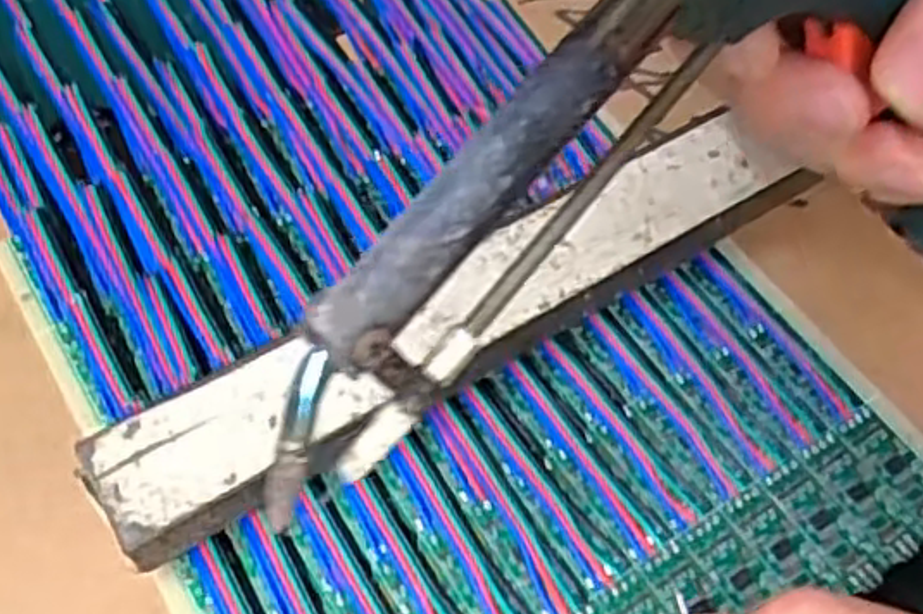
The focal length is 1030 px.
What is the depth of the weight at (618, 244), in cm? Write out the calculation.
Edge pixels: (106, 514), (787, 164)
Physical size ≈ 18.4 cm
Size in the image = sqrt((787 - 106)^2 + (514 - 164)^2) = 766 px
Distance = focal length * physical size / size in the image = 1030 * 18.4 / 766 = 24.7 cm
